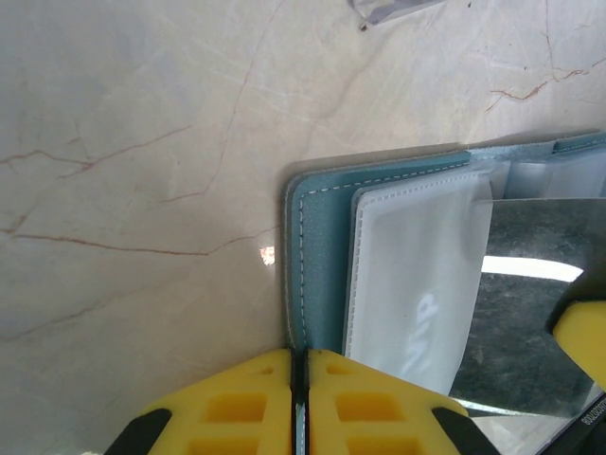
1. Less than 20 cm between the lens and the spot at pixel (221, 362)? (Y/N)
Y
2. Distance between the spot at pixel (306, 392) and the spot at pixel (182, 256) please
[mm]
approx 44 mm
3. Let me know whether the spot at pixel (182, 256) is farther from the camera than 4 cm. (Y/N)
Y
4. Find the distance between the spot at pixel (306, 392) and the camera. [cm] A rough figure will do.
Depth: 9 cm.
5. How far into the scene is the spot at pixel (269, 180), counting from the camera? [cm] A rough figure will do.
Somewhere near 7 cm.
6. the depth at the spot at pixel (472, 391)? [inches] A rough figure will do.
Roughly 5 in.
